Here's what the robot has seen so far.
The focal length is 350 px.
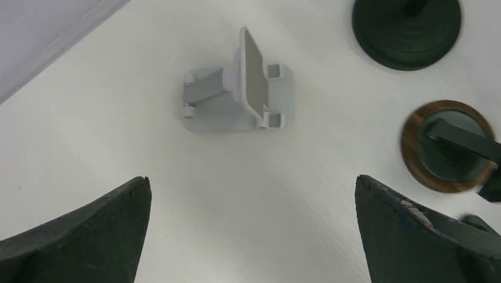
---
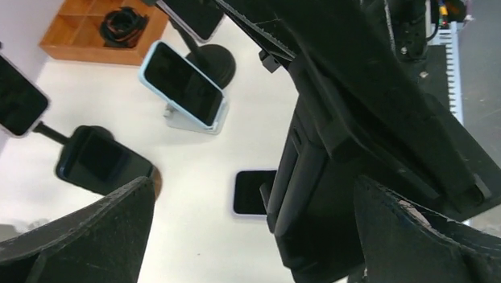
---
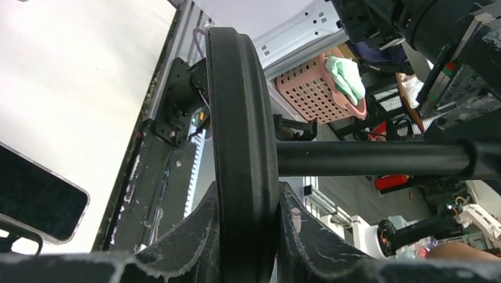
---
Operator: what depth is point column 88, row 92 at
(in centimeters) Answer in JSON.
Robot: {"result_cm": 52.9}
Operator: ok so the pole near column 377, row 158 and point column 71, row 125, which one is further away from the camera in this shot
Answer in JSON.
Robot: {"result": "point column 71, row 125"}
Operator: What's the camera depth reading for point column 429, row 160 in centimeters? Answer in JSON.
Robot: {"result_cm": 18.1}
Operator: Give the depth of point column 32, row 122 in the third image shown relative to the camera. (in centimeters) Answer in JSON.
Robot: {"result_cm": 44.7}
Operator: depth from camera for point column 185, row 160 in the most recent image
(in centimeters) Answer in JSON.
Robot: {"result_cm": 64.0}
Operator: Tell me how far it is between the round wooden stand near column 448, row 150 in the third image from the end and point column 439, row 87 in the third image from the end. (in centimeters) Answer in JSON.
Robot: {"result_cm": 6.7}
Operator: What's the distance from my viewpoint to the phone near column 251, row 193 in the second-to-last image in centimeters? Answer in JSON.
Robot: {"result_cm": 53.4}
